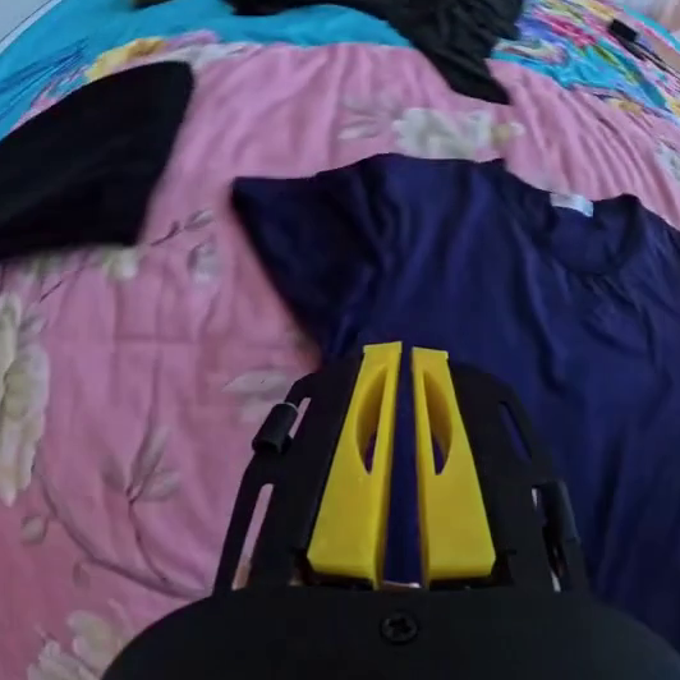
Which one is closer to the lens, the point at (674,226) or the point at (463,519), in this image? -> the point at (463,519)
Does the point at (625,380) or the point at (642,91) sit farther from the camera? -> the point at (642,91)
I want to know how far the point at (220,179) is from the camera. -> roughly 12.6 inches
